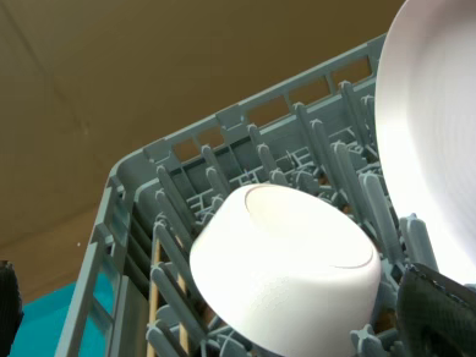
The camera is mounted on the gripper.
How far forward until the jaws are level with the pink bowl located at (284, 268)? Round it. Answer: Approximately 0.08 meters
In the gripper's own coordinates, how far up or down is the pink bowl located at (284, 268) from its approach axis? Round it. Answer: Down by 0.07 meters
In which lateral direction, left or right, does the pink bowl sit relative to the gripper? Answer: Right
